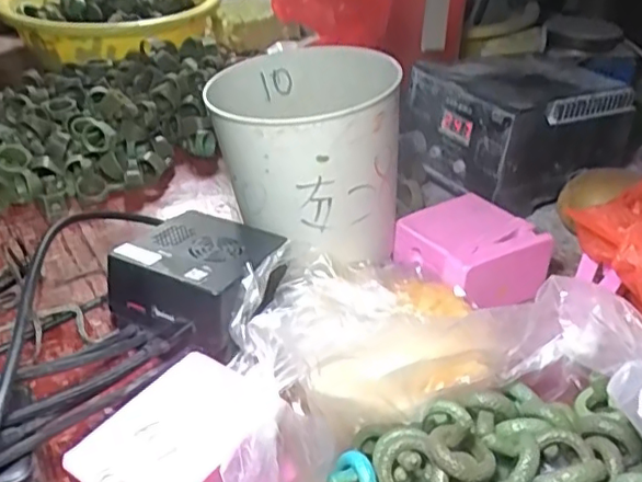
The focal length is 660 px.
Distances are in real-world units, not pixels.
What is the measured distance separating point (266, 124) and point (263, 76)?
10.1 centimetres

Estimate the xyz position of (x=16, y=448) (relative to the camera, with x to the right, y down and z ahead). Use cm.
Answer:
(-11.6, 7.9, 25.0)

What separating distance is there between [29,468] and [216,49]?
0.474 metres

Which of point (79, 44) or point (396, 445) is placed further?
point (79, 44)

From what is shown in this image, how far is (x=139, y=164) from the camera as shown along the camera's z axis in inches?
20.54

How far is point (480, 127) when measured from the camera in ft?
1.555

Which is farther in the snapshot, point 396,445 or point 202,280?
point 202,280

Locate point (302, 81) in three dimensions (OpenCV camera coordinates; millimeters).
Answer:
(-12, -108, 445)

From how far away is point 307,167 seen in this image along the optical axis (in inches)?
14.08

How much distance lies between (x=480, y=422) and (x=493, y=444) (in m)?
0.023

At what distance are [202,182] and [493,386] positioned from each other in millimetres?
327

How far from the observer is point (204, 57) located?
62.4cm

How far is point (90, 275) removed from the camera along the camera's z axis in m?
0.431

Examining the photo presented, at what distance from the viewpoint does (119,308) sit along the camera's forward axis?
359 mm

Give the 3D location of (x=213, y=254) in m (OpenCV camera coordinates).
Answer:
(-0.060, 0.008, 0.363)

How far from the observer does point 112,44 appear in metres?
0.651

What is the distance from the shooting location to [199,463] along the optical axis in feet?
0.763

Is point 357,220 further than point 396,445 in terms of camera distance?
Yes

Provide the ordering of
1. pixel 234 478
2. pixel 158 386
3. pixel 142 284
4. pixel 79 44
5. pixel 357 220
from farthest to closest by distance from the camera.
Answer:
pixel 79 44
pixel 357 220
pixel 142 284
pixel 158 386
pixel 234 478

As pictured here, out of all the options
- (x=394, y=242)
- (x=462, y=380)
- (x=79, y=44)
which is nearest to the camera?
(x=462, y=380)

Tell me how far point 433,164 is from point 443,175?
0.012 m

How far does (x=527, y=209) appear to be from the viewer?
1.635 feet

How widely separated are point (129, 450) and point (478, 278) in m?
0.220
